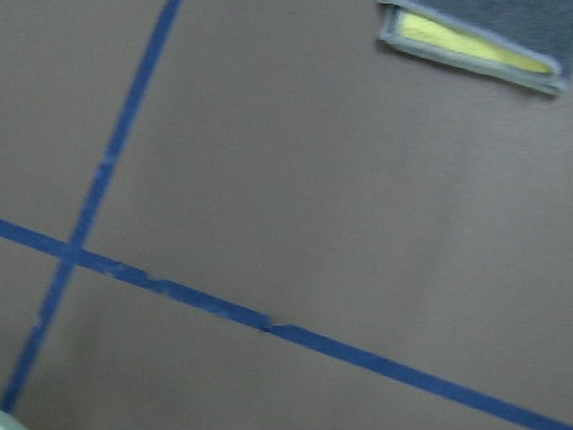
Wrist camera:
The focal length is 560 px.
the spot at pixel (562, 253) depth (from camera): 32.4 centimetres
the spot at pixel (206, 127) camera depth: 35.0 centimetres
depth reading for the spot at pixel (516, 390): 31.5 centimetres
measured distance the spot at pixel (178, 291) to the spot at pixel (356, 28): 19.5 centimetres
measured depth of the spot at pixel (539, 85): 33.3 centimetres
